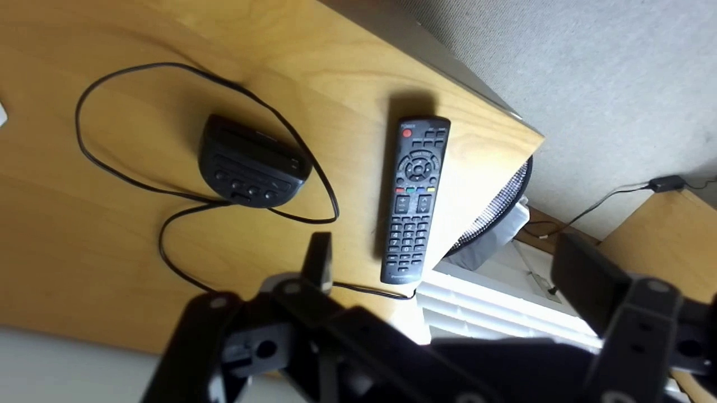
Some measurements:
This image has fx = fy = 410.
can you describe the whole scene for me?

it's a tilted view down onto a light wood tabletop with a remote and a small black gadget whose cord loops around it. past the table's edge there's a dark mesh bin, a grey floor and some cables. dark gripper parts fill the bottom of the frame.

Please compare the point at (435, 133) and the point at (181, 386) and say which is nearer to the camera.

point at (181, 386)

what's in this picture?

a black remote control and a small black device with a cord sit on a light wooden table, with black gripper parts at the bottom of the view.

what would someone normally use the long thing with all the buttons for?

controlling a tv or similar device

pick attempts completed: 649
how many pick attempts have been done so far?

649 pick attempts

